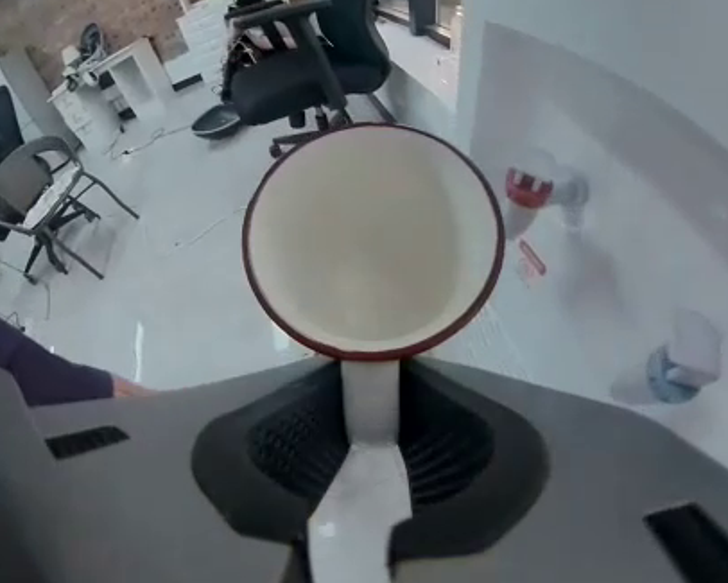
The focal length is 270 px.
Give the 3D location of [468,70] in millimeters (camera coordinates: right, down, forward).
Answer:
(69, -141, 130)

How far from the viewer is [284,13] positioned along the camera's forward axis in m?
0.396

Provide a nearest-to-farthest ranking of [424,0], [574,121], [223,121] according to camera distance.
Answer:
[574,121]
[424,0]
[223,121]

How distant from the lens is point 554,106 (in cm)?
9.5

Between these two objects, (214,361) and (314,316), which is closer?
(314,316)

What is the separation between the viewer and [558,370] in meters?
0.214

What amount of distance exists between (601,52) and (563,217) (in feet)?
0.363

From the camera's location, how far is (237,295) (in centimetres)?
96.1

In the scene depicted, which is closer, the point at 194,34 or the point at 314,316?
the point at 314,316

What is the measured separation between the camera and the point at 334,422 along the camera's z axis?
0.100 m

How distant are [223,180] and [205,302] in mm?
697

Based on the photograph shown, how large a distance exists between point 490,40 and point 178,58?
3.574m

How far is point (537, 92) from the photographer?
9.9cm

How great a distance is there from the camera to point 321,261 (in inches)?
3.89

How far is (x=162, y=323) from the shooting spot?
0.972 m

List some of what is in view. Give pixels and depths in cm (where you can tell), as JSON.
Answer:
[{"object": "blue tap", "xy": [680, 366]}, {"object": "dispenser", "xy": [707, 36]}, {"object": "cup", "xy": [370, 241], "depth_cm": 9.9}]

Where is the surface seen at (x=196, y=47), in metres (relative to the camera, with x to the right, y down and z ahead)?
(-1.722, -2.225, 1.715)

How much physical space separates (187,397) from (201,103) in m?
2.801
